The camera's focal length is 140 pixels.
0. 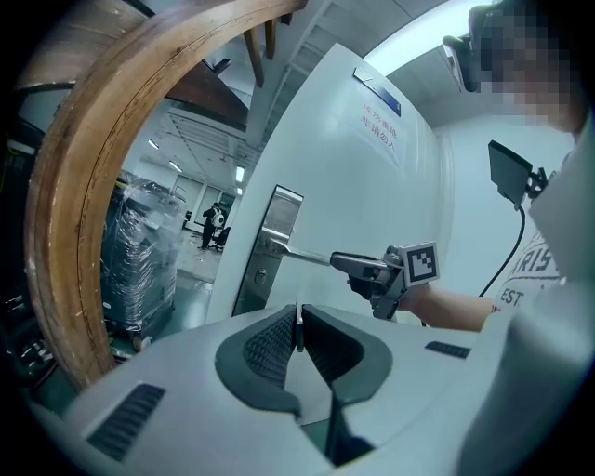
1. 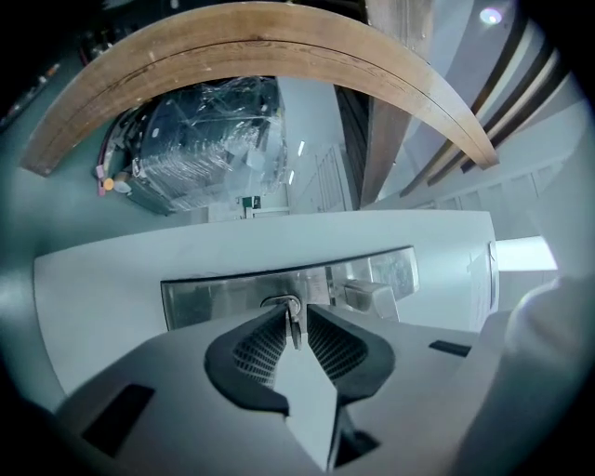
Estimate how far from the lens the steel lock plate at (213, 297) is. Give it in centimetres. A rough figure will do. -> Its depth is about 12cm.
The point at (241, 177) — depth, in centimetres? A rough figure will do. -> 73cm.
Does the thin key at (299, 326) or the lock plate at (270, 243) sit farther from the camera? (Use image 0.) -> It's the lock plate.
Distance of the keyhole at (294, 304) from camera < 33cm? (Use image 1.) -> yes
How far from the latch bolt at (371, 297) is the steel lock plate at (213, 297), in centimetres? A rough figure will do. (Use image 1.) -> Close to 15cm.
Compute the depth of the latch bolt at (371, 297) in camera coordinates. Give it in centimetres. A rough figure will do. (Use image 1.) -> Around 9cm.
